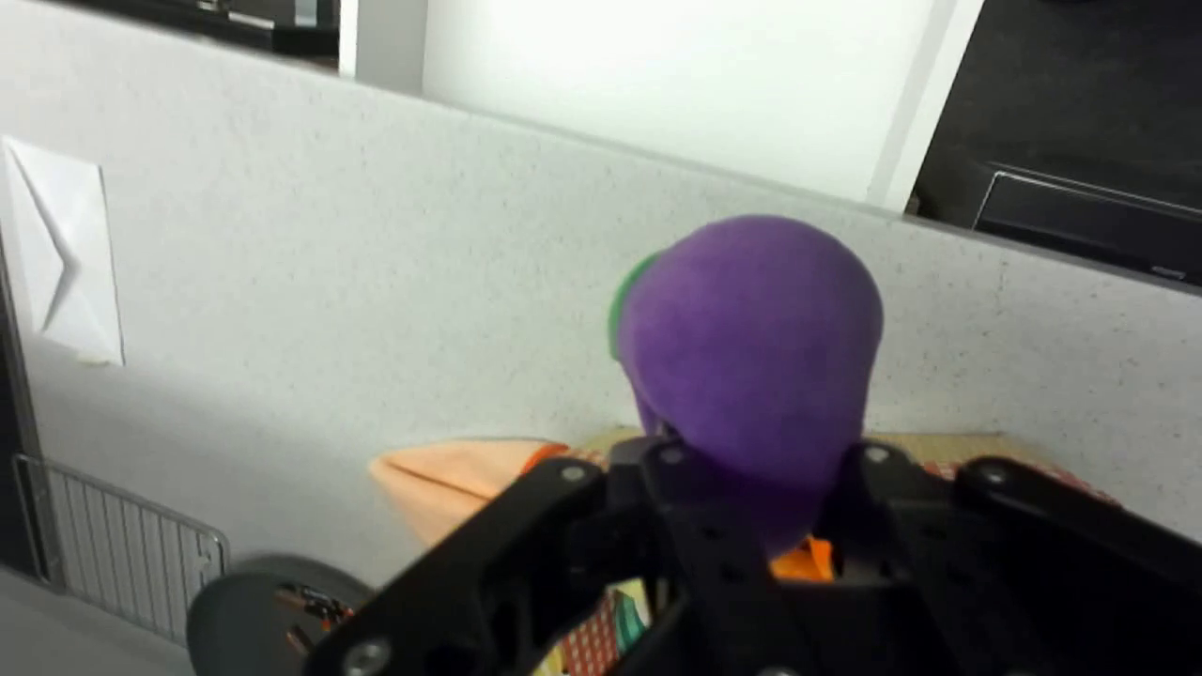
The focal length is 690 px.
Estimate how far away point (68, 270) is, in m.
0.54
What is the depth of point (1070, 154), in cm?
105.2
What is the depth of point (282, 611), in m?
0.60
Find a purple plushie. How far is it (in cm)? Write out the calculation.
Position in the image: (748, 320)
Endpoints: (684, 440), (861, 262)
Apparent size = sqrt((861 - 684)**2 + (440 - 262)**2) = 251 px
Real size ~ 5.3 cm
Distance from the camera = focal length * real size / apparent size = 690 * 5.3 / 251 = 14.6 cm
